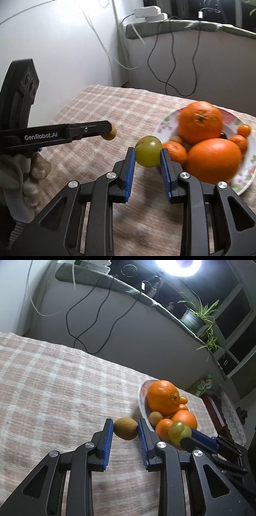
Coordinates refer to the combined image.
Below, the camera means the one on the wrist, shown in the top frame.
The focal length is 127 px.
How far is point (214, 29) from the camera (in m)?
0.328
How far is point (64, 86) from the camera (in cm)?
37.8
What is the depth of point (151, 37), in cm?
46.9
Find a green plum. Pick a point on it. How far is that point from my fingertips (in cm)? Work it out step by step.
Where the fingertips would meet: pixel (147, 154), depth: about 12.9 cm
Green plum: pixel (149, 151), depth: about 11.8 cm
Ahead = object depth - fingertip depth = 11.8 - 12.9 = -1.1 cm
Right of the fingertips: about 0.1 cm
Down from the fingertips: about -0.6 cm
Distance = sqrt(ahead^2 + right^2 + down^2) = sqrt((-1.1)^2 + 0.1^2 + (-0.6)^2) = 1.3 cm
